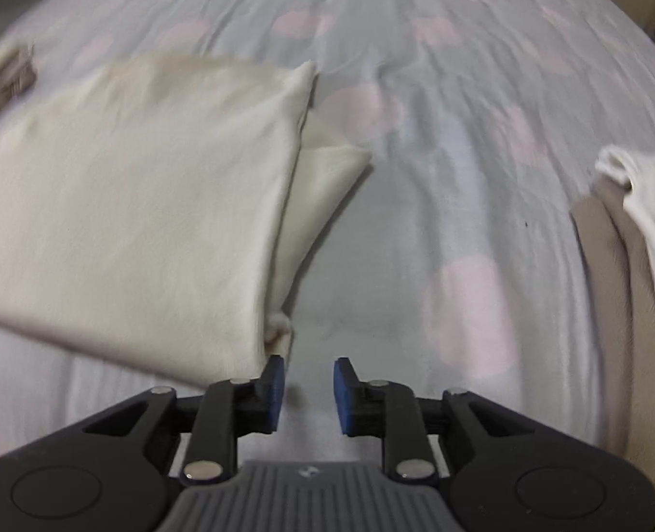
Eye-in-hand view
measured distance pixel column 508, row 169 to pixel column 183, row 287 (centimeters) = 24
folded cream garment pixel = column 125, row 207
